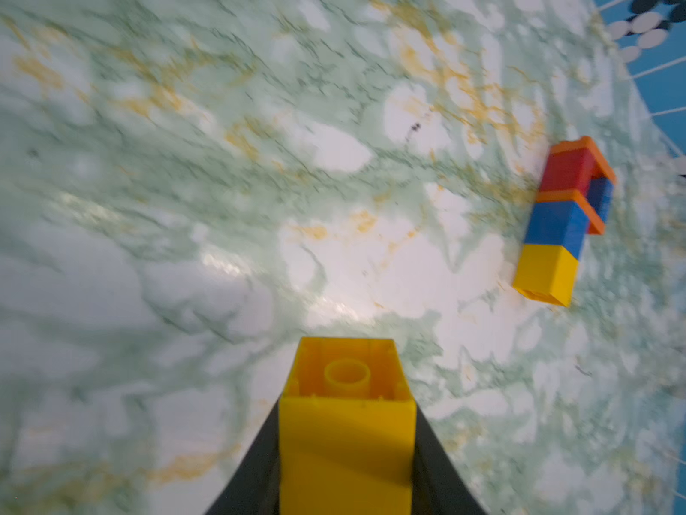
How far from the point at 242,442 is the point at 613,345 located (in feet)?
1.458

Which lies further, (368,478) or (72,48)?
(72,48)

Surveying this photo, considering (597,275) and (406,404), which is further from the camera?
(597,275)

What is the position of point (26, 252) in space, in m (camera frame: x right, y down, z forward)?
(-0.116, -0.002, 0.104)

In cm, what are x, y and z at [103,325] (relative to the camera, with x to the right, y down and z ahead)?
(-9.7, 2.6, 11.7)

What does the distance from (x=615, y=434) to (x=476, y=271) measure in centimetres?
35.9

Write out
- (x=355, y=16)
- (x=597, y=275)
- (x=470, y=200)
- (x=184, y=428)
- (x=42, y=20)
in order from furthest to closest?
(x=597, y=275), (x=470, y=200), (x=355, y=16), (x=184, y=428), (x=42, y=20)

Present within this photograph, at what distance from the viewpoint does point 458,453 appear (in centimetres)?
23.4

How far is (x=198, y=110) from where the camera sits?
0.126 metres

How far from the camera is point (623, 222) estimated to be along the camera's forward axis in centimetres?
36.0

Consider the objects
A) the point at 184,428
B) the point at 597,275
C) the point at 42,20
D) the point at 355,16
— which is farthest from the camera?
the point at 597,275

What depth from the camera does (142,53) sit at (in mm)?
114

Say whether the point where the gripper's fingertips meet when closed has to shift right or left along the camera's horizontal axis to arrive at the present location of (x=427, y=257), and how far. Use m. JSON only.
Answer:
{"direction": "right", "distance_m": 0.060}

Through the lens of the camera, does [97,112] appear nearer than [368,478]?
No

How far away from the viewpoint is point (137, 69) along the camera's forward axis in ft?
0.374

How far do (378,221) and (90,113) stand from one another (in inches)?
5.68

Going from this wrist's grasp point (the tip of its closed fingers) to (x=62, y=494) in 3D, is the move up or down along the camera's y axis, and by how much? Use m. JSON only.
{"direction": "down", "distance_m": 0.041}

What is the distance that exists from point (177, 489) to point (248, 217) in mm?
122

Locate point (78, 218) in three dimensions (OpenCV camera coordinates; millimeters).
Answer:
(-103, -14, 110)

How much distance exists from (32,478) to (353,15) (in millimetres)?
246

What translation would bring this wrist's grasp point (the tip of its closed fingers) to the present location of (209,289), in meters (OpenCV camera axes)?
(-0.062, -0.032, 0.037)

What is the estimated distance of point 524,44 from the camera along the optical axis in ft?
0.787

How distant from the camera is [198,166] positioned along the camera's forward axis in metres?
0.128

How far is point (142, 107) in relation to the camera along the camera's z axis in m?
0.116

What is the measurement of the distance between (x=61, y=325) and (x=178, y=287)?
0.041 m

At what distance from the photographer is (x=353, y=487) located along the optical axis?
0.236ft

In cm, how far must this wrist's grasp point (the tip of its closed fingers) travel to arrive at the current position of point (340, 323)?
7.4
